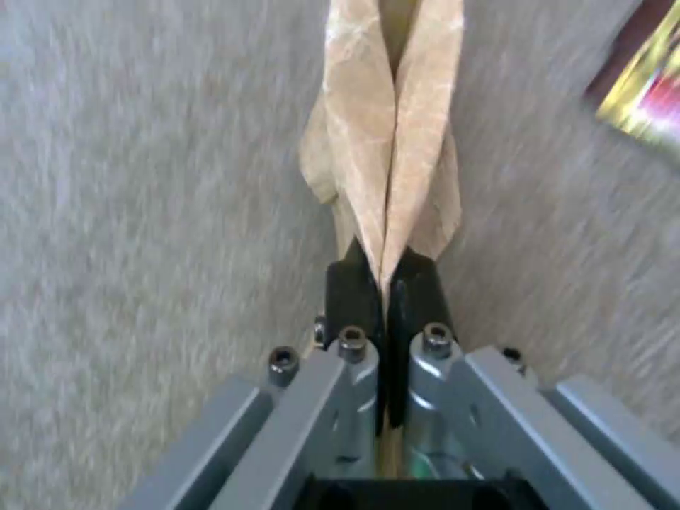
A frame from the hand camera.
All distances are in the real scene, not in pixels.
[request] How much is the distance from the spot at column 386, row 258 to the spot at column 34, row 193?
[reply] 0.183m
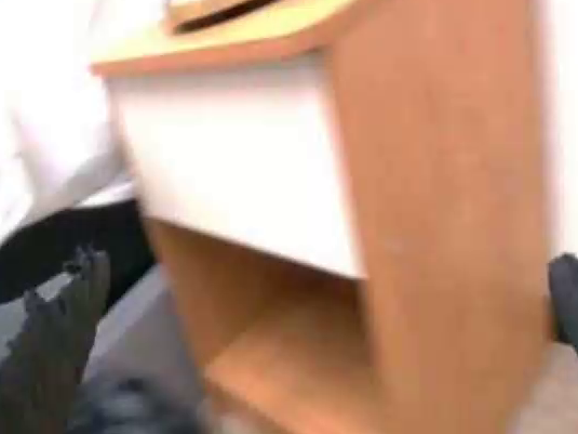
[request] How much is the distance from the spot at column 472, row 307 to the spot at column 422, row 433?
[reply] 0.113m
